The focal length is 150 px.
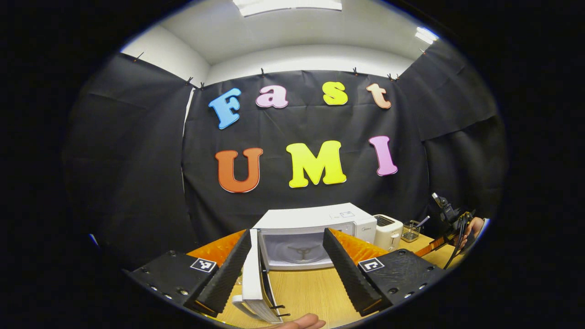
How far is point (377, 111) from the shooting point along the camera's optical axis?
89.8cm

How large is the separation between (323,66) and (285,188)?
4.117 feet

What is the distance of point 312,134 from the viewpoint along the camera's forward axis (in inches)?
35.14

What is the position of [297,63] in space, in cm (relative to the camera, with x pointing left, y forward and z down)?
(-6.1, 104.8, -109.2)

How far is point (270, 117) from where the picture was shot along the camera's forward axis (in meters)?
0.91

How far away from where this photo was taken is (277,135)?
35.24 inches

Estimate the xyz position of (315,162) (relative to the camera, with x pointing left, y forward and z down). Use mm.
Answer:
(-144, 859, -24)

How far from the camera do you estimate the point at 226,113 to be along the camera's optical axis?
909mm

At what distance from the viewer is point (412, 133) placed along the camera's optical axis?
0.82 meters

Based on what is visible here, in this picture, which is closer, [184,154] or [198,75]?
[184,154]

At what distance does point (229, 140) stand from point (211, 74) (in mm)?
1001

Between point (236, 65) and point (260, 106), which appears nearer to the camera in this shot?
point (260, 106)

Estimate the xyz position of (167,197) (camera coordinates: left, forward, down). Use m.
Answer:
(0.730, 0.617, 0.207)

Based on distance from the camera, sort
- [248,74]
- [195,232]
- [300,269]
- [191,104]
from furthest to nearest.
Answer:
[248,74]
[191,104]
[195,232]
[300,269]

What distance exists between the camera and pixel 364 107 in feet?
2.93

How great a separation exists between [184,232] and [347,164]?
114.6 cm

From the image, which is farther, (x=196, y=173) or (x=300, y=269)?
(x=196, y=173)

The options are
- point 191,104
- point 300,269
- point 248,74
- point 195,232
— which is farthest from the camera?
point 248,74

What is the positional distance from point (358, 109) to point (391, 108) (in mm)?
355

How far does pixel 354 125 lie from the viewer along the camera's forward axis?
87.8 centimetres

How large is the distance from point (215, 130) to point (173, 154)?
0.35 meters

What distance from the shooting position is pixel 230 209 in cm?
79.6

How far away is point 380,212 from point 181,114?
61.52 inches
